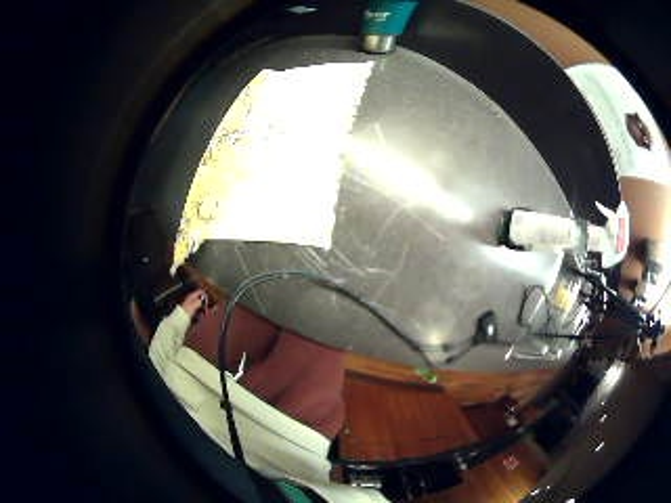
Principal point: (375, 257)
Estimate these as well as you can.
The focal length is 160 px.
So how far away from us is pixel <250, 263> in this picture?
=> It's 223 mm away.
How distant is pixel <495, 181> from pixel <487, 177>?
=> The distance is about 21 mm.
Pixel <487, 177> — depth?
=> 243 mm from the camera.
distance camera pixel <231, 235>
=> 209 mm from the camera.
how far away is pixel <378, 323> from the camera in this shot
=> About 259 mm from the camera.
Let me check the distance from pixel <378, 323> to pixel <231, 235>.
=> That's roughly 299 mm.
